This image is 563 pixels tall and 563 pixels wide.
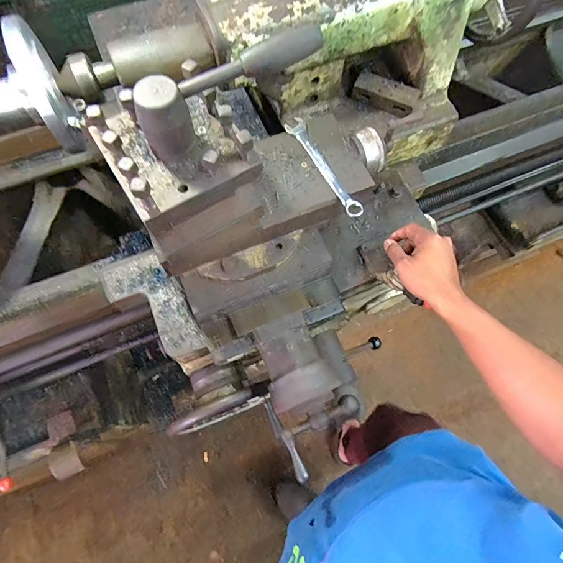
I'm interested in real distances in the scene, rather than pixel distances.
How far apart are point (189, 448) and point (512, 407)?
1176 mm

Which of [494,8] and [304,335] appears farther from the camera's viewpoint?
[494,8]

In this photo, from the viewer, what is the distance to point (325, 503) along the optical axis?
24.01 inches

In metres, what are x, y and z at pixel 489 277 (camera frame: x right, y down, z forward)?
(0.811, -0.016, 1.468)

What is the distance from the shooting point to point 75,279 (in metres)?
0.665

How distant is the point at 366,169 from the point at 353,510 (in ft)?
1.597

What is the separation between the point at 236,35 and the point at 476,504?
0.597 m

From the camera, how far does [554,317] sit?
1.406 m

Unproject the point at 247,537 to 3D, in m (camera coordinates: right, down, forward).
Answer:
(-0.114, 0.858, 1.266)

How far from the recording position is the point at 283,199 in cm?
52.5

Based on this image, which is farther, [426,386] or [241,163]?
[426,386]

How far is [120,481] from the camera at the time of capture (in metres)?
1.299

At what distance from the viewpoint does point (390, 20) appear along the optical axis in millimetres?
556

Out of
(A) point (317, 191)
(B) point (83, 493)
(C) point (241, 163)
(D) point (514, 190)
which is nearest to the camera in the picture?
(C) point (241, 163)

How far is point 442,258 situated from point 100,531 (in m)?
1.421

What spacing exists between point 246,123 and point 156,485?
4.067 feet

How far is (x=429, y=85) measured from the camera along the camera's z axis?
2.191 feet

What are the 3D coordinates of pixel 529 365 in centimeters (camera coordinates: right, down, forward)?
(28.3, 9.5, 43.0)

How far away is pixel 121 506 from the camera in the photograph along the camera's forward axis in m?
1.289

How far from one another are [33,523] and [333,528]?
3.982 feet

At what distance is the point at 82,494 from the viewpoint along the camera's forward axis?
4.196ft

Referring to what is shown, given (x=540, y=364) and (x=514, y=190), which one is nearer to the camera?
(x=540, y=364)

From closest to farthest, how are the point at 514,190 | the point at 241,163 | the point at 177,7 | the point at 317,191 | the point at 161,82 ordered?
the point at 161,82 < the point at 241,163 < the point at 317,191 < the point at 177,7 < the point at 514,190
